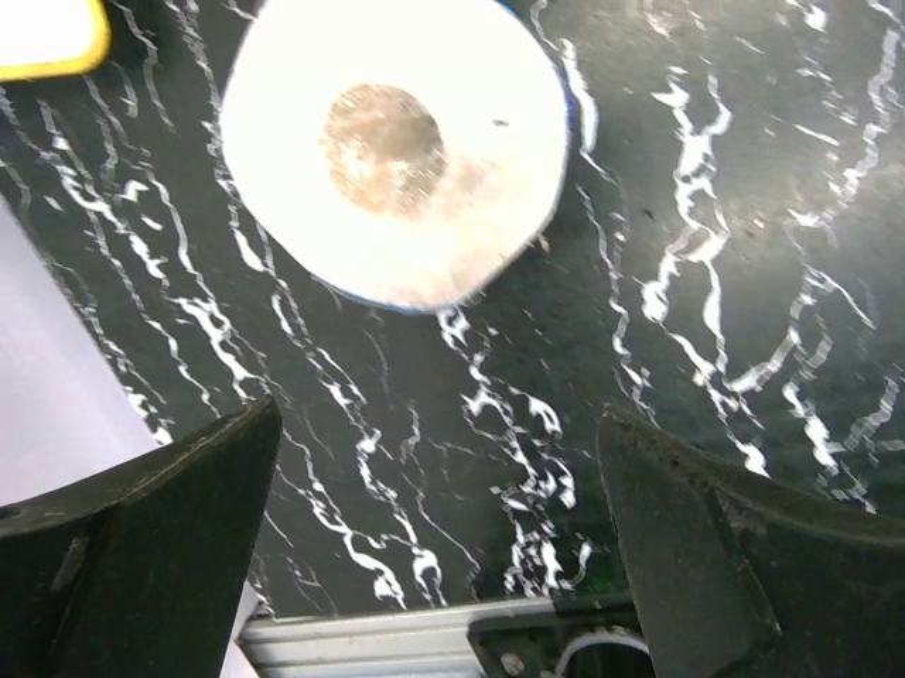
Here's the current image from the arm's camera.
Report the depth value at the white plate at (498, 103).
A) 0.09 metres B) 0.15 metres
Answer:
B
